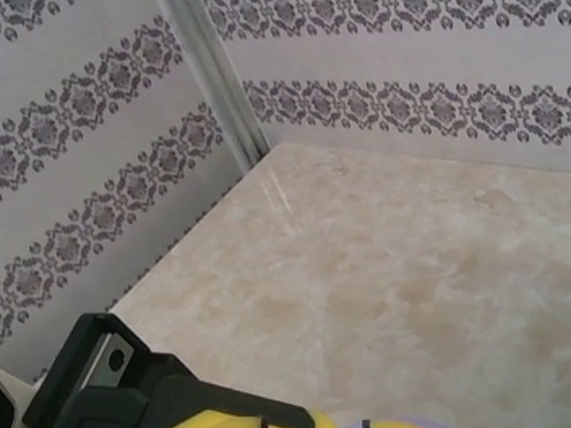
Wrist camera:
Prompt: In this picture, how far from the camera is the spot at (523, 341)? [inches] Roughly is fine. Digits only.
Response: 21

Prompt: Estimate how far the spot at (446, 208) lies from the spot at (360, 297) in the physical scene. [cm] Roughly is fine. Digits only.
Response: 15

